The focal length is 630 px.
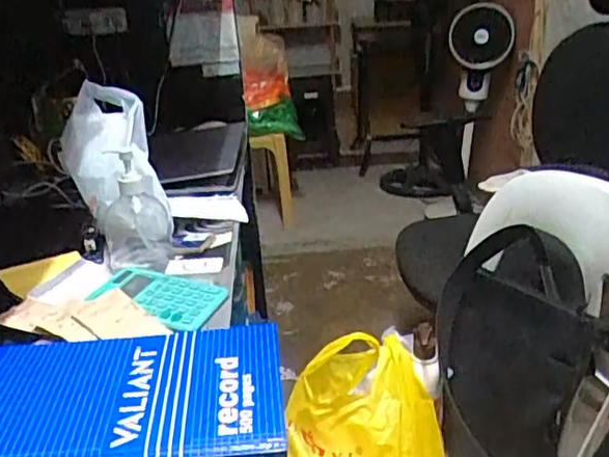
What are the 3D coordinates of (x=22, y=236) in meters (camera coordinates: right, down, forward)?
(-0.466, 0.013, 1.043)

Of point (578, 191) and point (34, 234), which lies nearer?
point (578, 191)

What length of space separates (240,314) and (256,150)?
1287 millimetres

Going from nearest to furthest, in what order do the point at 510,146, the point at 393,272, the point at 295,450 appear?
the point at 295,450 < the point at 393,272 < the point at 510,146

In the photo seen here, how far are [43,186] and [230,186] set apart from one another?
13.49 inches

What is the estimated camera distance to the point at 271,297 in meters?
2.161

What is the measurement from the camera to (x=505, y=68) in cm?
251.1

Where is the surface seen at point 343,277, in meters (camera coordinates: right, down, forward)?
(0.142, 0.178, 2.265)

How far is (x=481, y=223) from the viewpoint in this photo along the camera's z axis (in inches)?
37.25

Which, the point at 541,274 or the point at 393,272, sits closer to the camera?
the point at 541,274

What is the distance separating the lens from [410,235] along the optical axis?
1.648 m

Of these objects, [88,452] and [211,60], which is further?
[211,60]

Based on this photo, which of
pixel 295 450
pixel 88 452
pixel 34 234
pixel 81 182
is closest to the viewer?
pixel 88 452

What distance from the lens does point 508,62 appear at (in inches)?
98.24

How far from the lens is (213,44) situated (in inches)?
67.00

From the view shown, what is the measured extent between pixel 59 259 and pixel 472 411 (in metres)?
0.579

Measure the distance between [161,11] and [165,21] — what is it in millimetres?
94

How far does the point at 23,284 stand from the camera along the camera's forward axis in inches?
31.11

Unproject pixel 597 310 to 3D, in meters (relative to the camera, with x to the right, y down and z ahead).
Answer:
(0.368, 0.102, 0.784)

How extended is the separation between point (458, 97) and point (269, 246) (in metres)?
1.040

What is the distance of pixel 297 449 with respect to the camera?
81.9 centimetres

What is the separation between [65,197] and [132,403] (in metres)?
0.697

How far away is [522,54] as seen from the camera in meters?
2.517
